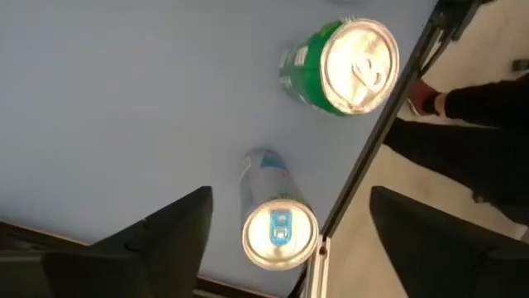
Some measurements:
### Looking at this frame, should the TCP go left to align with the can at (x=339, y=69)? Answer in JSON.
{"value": false}

